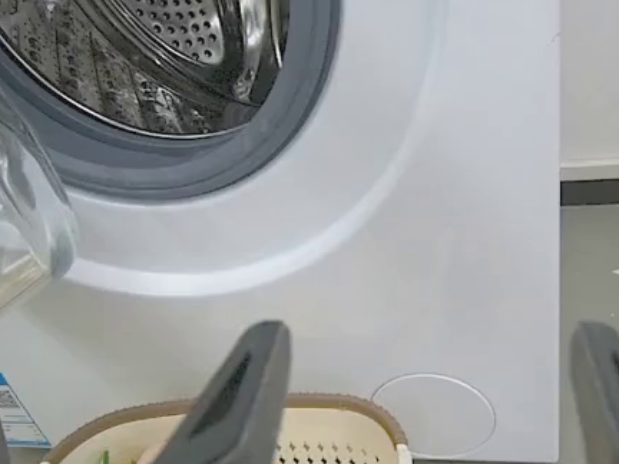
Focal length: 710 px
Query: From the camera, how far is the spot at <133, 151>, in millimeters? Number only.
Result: 598
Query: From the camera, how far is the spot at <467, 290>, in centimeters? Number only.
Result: 52.6
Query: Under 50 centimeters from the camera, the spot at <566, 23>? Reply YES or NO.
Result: NO
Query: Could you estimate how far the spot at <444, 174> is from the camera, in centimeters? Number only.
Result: 47.8
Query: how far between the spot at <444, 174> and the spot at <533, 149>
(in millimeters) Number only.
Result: 62
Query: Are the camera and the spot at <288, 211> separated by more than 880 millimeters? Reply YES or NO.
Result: NO
